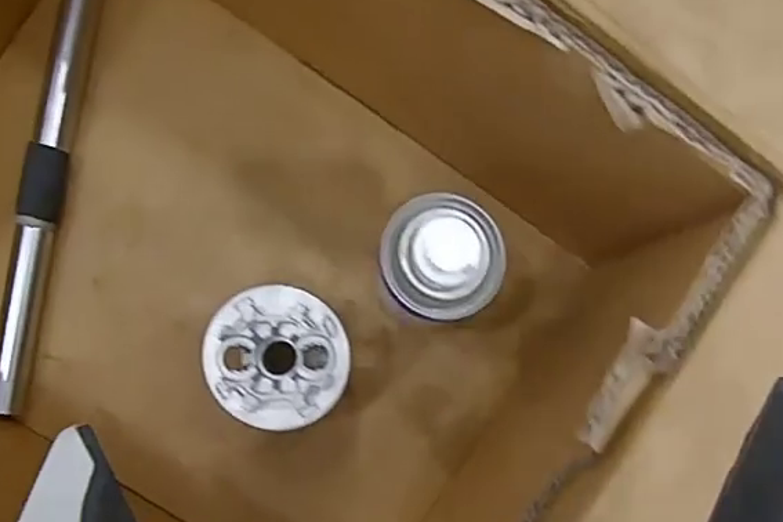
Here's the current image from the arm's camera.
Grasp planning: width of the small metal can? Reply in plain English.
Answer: Roughly 54 mm.
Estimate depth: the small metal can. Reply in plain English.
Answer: I'd say 283 mm.
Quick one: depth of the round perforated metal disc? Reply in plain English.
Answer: The round perforated metal disc sits about 283 mm away.
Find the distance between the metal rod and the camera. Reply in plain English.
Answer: It's about 300 mm away.
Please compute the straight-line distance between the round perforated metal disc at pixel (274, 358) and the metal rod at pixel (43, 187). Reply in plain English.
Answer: roughly 135 mm
